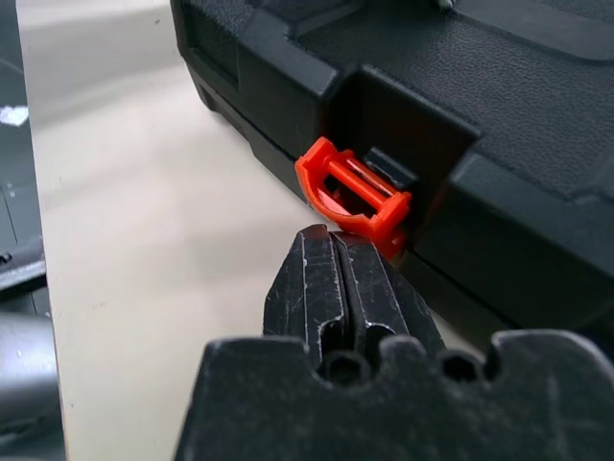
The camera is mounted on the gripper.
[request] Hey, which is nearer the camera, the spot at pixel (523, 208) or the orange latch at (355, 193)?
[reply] spot at pixel (523, 208)
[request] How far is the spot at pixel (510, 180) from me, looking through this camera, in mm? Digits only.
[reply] 73
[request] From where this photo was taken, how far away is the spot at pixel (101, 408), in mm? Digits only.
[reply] 109
